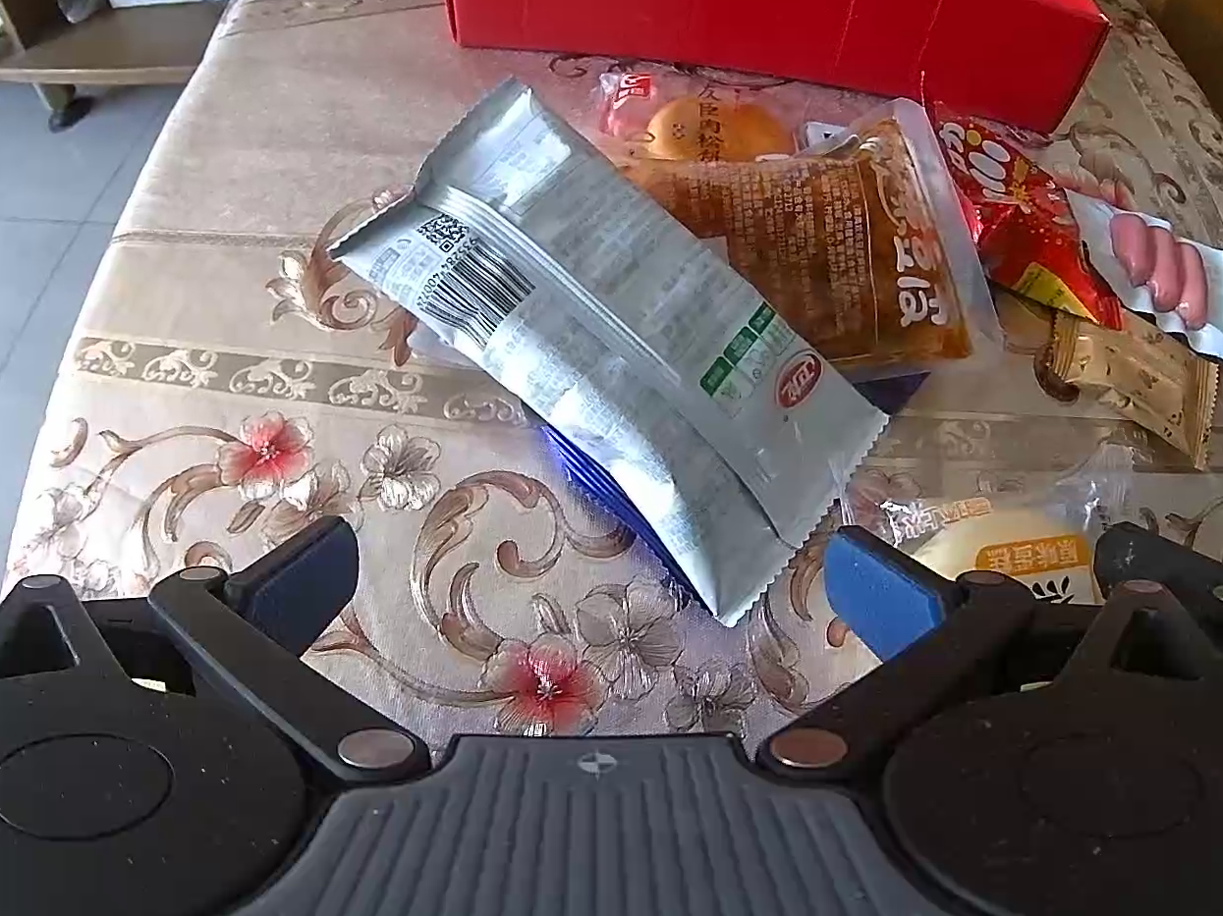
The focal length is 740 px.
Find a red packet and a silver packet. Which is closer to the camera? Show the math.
Red packet: at (1021, 211), depth ≈ 21.3 cm
Silver packet: at (598, 339), depth ≈ 17.0 cm
Comparison: 17.0 < 21.3
Closer to the camera: silver packet
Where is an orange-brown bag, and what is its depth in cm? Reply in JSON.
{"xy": [834, 250], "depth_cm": 20.3}
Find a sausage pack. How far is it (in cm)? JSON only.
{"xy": [1158, 270], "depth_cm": 23.1}
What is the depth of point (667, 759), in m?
0.060
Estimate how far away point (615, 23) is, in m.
0.284
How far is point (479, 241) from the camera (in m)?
0.172
